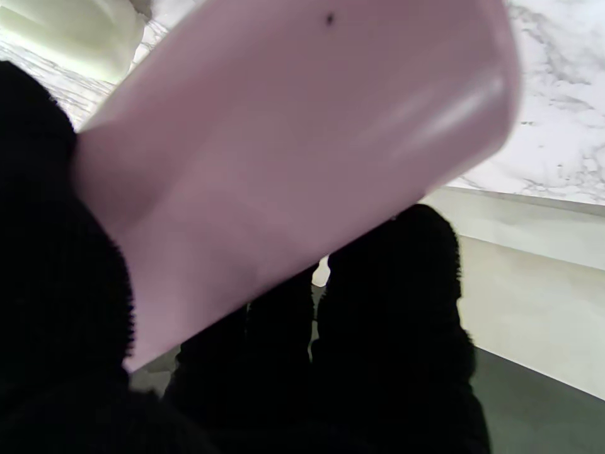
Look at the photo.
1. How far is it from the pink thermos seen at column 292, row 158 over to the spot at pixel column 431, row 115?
approx. 3.0 centimetres
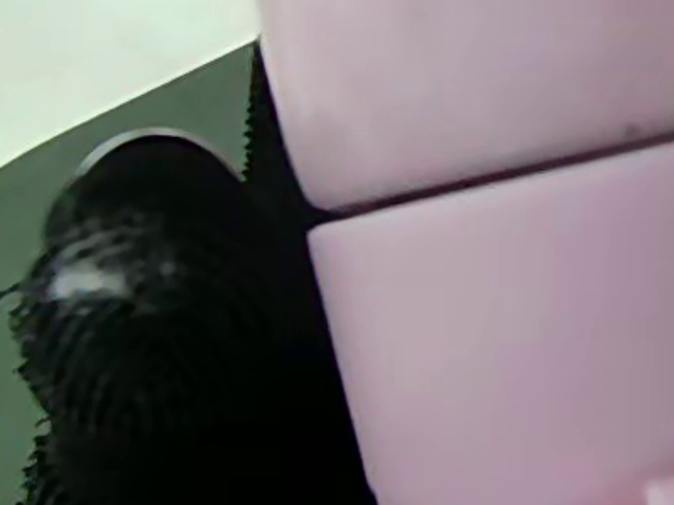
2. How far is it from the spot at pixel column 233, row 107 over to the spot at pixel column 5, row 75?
approx. 11.4 centimetres
